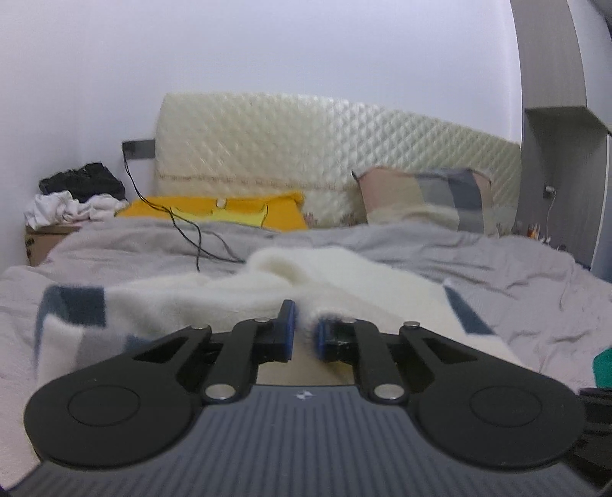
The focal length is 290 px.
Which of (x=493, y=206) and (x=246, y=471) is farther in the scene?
(x=493, y=206)

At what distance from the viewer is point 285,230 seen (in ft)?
2.53

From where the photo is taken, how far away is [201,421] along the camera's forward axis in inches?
1.89

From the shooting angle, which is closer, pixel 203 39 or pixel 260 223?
pixel 260 223

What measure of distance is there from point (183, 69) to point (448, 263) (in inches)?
47.58

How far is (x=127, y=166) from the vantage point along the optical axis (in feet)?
3.37

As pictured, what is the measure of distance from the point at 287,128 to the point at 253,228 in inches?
19.30

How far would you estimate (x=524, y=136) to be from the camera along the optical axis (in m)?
1.15

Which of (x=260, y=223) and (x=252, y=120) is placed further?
(x=252, y=120)

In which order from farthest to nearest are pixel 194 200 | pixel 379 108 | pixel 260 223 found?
pixel 379 108 → pixel 194 200 → pixel 260 223

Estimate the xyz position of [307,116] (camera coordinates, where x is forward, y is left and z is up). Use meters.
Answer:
(1.019, -0.011, 0.475)

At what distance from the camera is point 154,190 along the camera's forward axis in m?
1.01

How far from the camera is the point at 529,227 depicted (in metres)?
1.27

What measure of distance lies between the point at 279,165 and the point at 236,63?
48.7 cm

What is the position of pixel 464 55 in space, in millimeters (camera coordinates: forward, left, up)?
(1079, -840, 974)

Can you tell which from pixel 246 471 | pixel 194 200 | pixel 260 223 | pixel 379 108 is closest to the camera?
pixel 246 471

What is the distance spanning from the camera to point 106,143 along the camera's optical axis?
0.98 m

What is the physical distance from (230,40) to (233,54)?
0.08 metres

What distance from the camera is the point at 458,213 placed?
100.2 cm

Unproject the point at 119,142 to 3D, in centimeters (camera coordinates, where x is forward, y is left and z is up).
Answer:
(99.6, 80.6, 42.7)

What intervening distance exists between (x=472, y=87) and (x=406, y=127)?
567 mm

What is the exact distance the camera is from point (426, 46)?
3.449 ft

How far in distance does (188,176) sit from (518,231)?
166.5 cm
